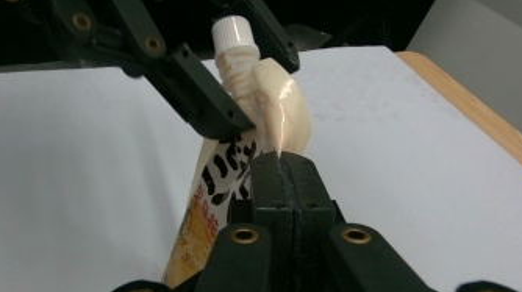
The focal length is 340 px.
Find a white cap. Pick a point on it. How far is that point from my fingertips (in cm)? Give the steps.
Where the fingertips would meet: pixel (276, 178), depth ≈ 11.2 cm
White cap: pixel (230, 30), depth ≈ 12.5 cm
Forward = object depth − fingertip depth = 12.5 − 11.2 = 1.3 cm
Right of the fingertips ≈ -1.6 cm
Down from the fingertips ≈ -5.4 cm
Total distance = √(forward² + right² + down²) = √(1.3² + (-1.6)² + (-5.4)²) = 5.8 cm
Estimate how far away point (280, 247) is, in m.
0.08
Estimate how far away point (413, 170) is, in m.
0.32
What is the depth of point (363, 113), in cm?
37.1
